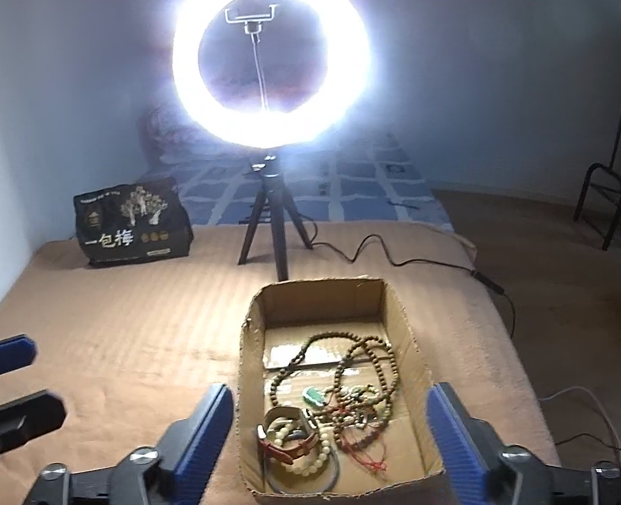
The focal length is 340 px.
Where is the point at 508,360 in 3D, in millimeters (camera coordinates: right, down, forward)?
(261, 135, 375)

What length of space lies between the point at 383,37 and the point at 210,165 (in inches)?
40.48

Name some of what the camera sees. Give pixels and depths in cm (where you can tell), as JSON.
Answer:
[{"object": "lit ring light", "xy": [271, 51]}, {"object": "black snack bag", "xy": [133, 227], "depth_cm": 58.2}, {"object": "cardboard box", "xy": [255, 373], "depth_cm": 34.3}, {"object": "pale bead bracelet", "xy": [310, 462]}, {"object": "small black tripod", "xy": [278, 228], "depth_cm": 50.4}, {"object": "green pendant", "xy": [314, 395], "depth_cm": 33.9}]

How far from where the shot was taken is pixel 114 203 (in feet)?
1.849

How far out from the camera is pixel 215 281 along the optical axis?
1.789ft

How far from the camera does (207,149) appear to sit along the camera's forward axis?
120.4 cm

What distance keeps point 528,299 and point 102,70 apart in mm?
1616

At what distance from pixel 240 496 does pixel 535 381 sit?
79.4cm

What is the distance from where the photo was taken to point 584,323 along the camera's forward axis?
83.8 cm

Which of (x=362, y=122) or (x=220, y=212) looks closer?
(x=220, y=212)

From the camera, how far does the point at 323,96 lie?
1.325ft

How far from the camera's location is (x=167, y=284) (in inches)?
21.40

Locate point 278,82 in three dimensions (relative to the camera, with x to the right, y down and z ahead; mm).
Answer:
(-44, -226, 409)

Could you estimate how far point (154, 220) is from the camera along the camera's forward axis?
58.2 cm

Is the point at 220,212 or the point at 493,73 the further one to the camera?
the point at 493,73

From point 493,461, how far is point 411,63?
172.8cm

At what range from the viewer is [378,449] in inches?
11.10

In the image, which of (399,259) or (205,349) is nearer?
(205,349)
